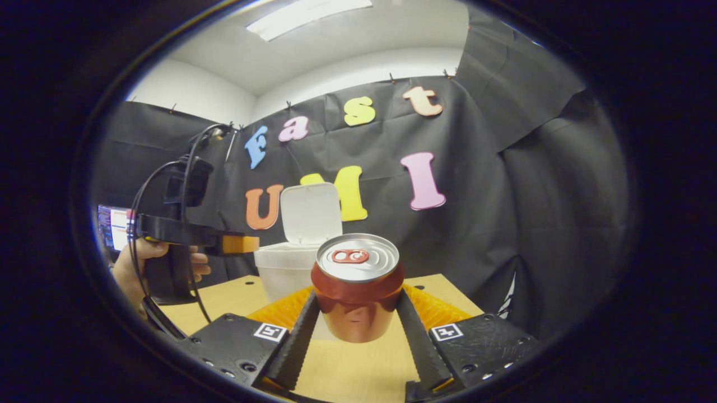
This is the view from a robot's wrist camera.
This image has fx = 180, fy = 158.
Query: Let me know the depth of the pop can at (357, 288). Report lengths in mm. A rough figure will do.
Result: 90 millimetres
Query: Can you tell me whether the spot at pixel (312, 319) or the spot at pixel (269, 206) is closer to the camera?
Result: the spot at pixel (312, 319)
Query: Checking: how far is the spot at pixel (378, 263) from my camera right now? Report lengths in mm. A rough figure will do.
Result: 103 millimetres
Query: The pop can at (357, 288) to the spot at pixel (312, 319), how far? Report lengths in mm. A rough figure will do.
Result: 46 millimetres
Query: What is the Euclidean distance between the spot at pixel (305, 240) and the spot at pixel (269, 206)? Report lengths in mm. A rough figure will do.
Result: 603 millimetres
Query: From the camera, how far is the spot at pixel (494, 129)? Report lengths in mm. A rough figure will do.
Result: 628 millimetres
